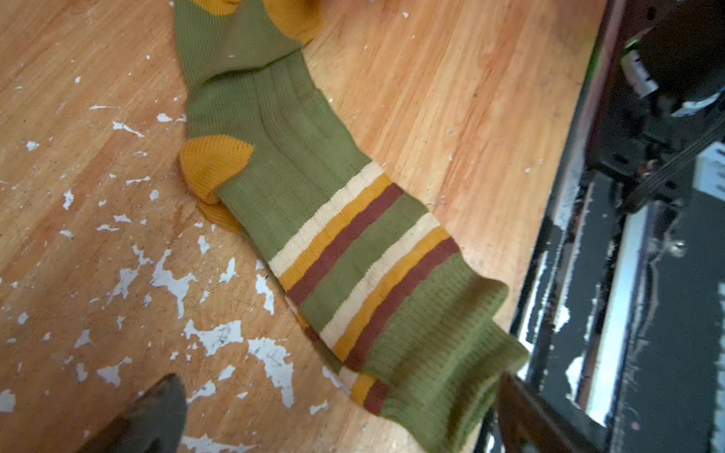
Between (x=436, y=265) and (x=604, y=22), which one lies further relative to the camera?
(x=604, y=22)

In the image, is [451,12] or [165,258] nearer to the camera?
[165,258]

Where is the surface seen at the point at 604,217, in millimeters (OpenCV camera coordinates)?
(166, -7, 234)

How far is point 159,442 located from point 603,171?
29.0 centimetres

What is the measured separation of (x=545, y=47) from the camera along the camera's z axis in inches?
10.29

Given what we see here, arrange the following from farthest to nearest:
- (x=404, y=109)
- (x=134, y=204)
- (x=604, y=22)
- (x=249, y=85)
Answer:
1. (x=604, y=22)
2. (x=404, y=109)
3. (x=249, y=85)
4. (x=134, y=204)

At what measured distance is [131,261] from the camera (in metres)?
0.174

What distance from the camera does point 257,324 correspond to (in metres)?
0.178

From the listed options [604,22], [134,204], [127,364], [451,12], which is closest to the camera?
[127,364]

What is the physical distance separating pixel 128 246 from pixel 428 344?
179 millimetres

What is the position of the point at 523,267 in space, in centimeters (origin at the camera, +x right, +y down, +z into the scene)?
(10.1, 2.3, 21.1)

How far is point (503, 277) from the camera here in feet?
0.683

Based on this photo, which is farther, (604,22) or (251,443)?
(604,22)

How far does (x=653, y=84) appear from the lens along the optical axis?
246 millimetres

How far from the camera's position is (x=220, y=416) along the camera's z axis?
0.538 feet

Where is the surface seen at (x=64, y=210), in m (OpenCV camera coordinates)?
(-0.179, -0.009, 0.175)

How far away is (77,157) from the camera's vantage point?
183mm

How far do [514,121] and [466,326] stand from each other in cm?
14.8

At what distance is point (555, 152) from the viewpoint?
236mm

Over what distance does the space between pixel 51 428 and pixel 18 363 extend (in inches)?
1.44

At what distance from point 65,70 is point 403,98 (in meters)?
0.237

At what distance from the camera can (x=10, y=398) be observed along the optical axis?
0.492 ft

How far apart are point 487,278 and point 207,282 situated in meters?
0.162
